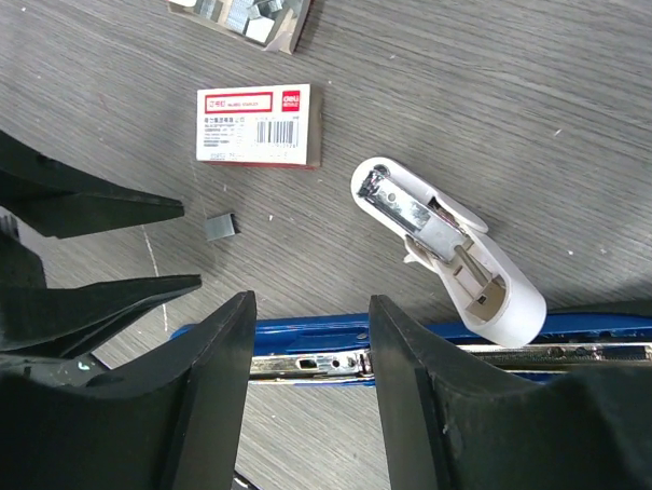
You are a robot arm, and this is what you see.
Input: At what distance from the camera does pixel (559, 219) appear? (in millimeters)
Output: Roughly 183mm
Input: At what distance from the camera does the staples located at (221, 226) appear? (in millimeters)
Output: Roughly 253mm
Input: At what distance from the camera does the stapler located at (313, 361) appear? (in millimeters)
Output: Roughly 213mm
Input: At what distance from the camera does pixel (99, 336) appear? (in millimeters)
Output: Roughly 222mm
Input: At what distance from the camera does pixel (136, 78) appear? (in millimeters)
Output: Roughly 261mm
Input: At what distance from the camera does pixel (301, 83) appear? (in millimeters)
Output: Roughly 219mm
